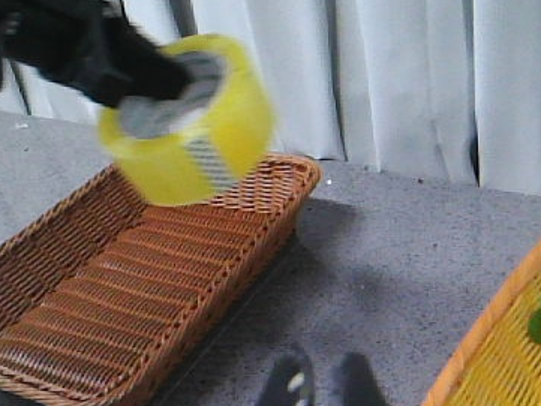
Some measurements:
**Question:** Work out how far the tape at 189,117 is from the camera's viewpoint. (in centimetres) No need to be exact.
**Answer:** 44 cm

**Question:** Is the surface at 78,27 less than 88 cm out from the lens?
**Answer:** yes

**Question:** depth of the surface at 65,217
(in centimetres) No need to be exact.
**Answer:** 74 cm

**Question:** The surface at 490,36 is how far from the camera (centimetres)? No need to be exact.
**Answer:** 66 cm

